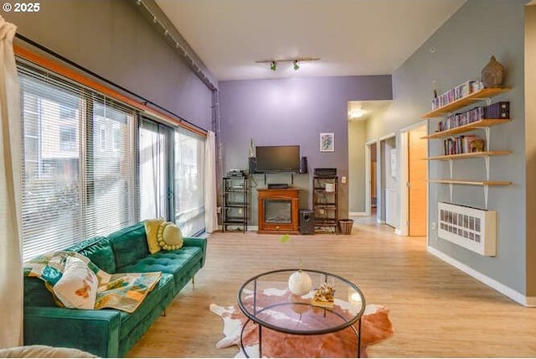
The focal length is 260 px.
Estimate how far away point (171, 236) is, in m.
2.874
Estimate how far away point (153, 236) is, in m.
2.838
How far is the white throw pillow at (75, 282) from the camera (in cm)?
159.4
